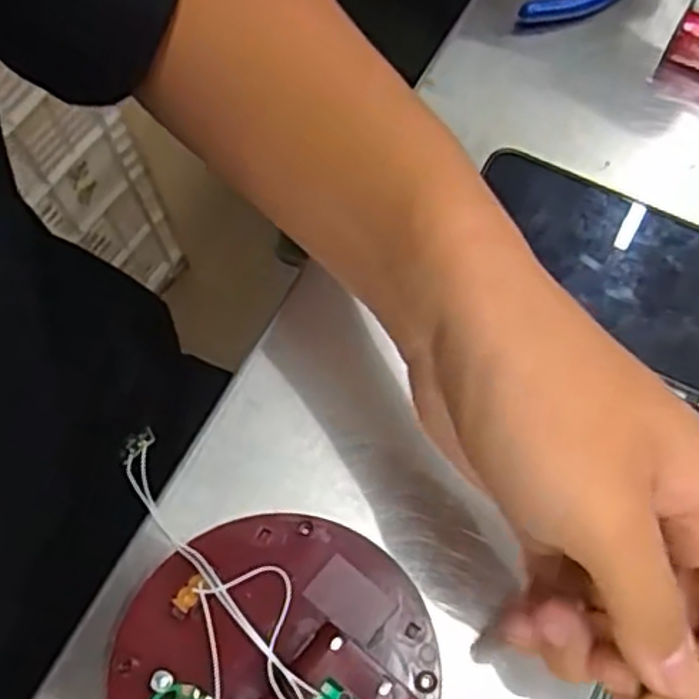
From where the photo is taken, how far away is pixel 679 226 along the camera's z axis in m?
0.360

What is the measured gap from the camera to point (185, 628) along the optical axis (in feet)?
0.979

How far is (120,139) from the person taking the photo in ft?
3.093

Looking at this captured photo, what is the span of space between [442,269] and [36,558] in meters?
0.250

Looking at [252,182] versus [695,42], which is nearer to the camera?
[252,182]

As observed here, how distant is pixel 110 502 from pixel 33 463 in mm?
38

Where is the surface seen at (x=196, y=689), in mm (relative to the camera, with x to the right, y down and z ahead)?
(-56, 125, 284)

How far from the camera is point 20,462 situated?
1.183 feet

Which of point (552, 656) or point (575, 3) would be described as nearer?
point (552, 656)

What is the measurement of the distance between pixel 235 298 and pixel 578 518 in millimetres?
1058

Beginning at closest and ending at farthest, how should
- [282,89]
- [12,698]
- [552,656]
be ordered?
1. [552,656]
2. [282,89]
3. [12,698]

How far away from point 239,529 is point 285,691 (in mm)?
68

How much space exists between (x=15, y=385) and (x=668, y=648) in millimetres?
284

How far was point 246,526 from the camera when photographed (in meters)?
0.314

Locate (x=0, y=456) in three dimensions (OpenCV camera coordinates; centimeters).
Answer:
(-15.6, 4.9, 35.9)

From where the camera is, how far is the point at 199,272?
121.4 cm

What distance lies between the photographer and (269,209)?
1.033 ft

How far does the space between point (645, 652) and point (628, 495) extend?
0.160 feet

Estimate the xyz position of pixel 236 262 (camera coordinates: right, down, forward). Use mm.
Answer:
(-166, -126, 1198)

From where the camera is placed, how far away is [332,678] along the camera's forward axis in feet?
0.899

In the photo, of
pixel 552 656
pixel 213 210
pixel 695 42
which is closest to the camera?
pixel 552 656

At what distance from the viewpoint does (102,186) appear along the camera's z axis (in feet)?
3.220

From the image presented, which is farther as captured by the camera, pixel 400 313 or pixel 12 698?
pixel 12 698
